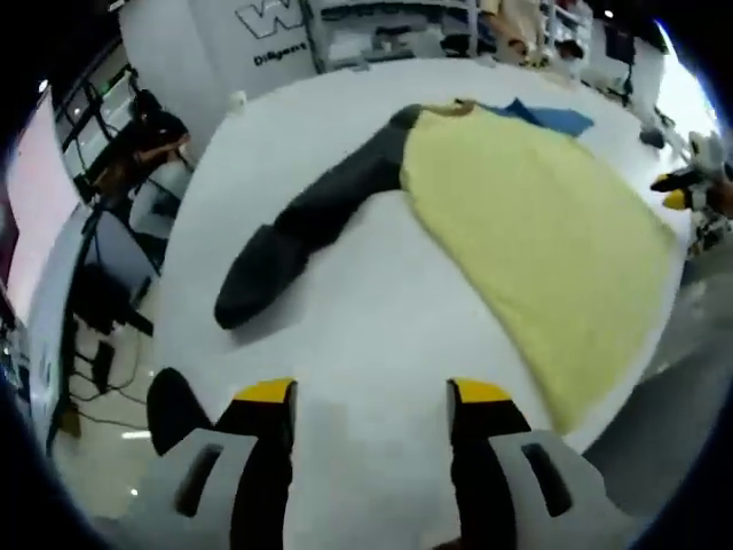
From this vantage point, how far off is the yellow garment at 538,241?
The yellow garment at 538,241 sits about 17.4 centimetres away.
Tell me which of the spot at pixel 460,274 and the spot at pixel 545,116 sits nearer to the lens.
The spot at pixel 460,274 is closer to the camera.
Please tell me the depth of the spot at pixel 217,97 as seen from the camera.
I'd say 143.2 centimetres.
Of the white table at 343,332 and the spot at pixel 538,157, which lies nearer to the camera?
The white table at 343,332, I think.
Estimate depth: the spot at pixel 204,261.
Maybe 23.3 centimetres.
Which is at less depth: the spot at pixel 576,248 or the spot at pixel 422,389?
Should be the spot at pixel 422,389.
